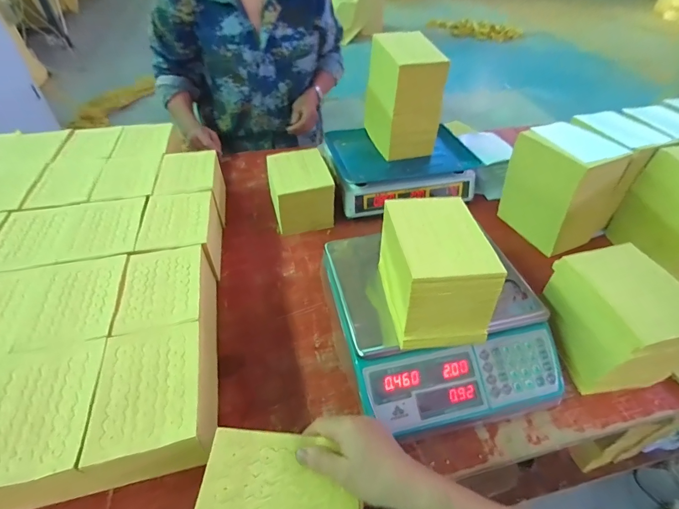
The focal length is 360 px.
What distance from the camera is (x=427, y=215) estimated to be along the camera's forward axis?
1.622 ft

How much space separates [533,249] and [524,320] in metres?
0.33

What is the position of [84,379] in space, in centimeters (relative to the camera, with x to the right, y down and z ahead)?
(-31.0, 15.2, 43.6)

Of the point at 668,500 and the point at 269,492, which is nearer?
the point at 269,492

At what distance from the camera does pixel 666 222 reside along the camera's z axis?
67.3 centimetres

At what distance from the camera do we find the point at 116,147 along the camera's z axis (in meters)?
0.82

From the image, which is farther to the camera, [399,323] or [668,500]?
[668,500]

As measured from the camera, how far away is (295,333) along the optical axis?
0.60 m

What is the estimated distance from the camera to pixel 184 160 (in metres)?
0.78

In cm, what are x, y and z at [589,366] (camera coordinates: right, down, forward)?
(36.7, 16.5, 52.6)

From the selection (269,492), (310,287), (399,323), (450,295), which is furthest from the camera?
(310,287)

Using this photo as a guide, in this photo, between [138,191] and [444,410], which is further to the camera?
[138,191]

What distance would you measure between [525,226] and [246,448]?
0.70 m

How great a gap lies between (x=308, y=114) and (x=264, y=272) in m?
0.54

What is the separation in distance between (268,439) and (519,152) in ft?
2.24

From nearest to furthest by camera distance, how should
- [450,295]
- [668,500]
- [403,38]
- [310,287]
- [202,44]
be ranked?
[450,295] < [310,287] < [403,38] < [202,44] < [668,500]

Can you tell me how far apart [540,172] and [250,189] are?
2.134 feet

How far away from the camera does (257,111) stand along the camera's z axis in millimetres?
1043

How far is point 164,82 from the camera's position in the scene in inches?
40.23

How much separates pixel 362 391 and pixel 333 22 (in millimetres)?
1024

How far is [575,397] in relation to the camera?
0.54 metres

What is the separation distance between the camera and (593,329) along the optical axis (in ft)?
1.69

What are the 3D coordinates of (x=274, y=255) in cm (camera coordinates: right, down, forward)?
(-13.4, 0.2, 74.0)
